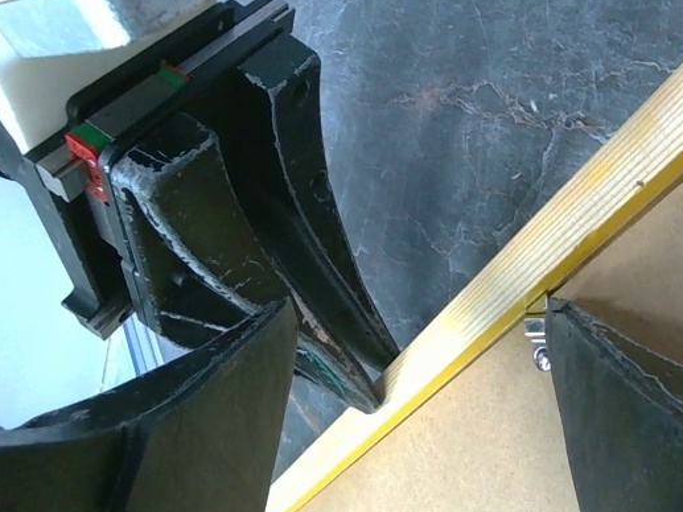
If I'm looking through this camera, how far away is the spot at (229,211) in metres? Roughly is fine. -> 0.15m
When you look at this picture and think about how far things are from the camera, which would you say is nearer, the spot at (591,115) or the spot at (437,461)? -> The spot at (591,115)
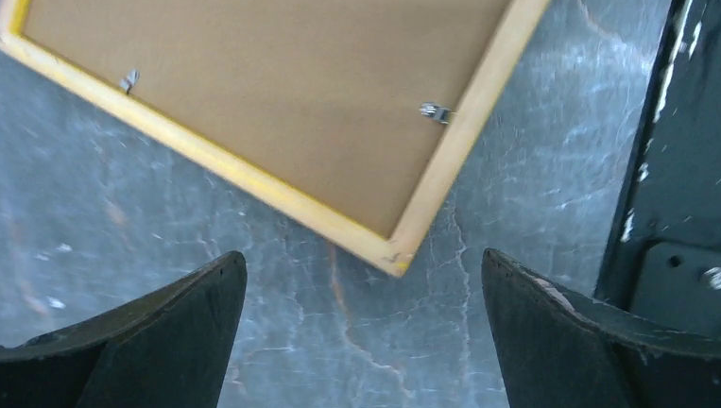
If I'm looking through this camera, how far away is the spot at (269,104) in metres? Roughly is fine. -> 0.26m
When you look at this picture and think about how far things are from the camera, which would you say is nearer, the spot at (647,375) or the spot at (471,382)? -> The spot at (647,375)
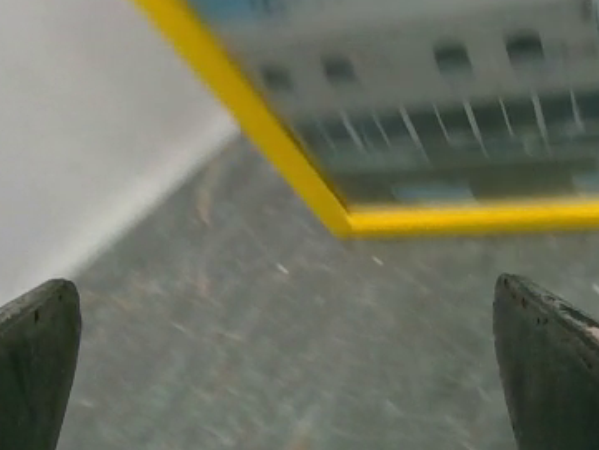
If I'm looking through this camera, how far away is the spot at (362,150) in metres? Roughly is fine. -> 0.45m
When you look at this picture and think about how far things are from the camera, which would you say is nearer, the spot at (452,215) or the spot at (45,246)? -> The spot at (452,215)
